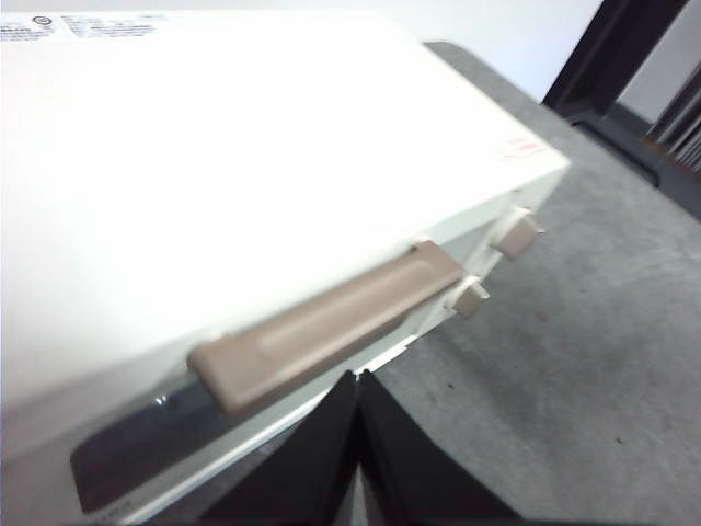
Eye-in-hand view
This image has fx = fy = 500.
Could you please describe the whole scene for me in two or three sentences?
A white, box-like appliance resembling an oven fills much of the left side, with a brownish handle, two matching knobs and a dark panel on its front. It rests on a grey surface, and there are dark structures in the upper right corner. The black tips of a gripper reach in from the bottom edge.
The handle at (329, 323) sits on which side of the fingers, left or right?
left
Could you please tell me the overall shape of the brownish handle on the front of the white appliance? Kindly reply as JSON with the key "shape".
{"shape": "rectangular bar"}
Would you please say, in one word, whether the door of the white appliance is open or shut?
Shut
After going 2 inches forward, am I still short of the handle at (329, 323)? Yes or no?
yes
